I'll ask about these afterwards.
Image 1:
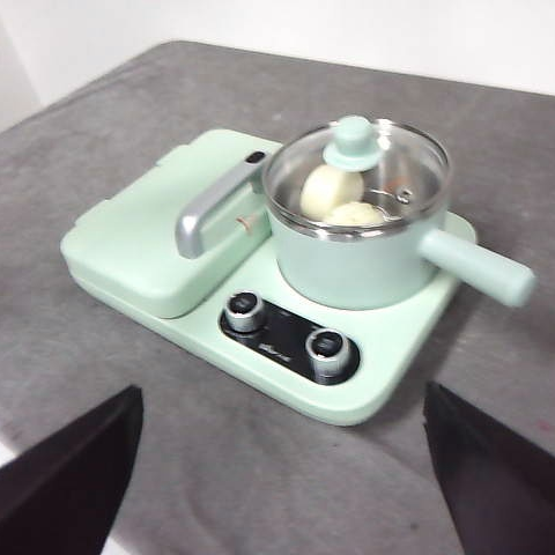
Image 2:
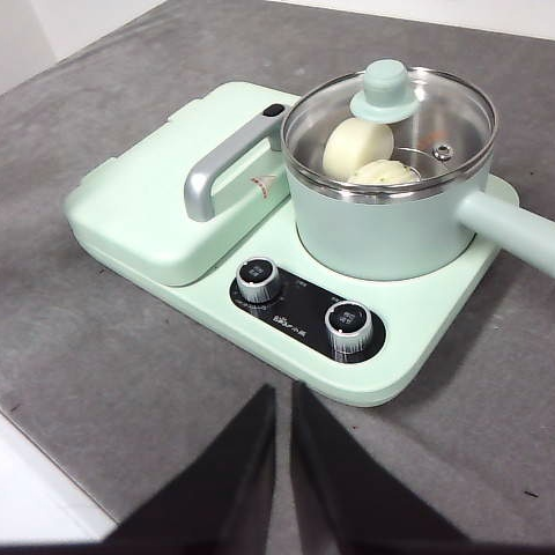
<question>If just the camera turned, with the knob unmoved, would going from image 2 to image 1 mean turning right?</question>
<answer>yes</answer>
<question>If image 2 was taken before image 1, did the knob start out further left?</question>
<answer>no</answer>
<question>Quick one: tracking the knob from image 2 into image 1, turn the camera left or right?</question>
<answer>left</answer>
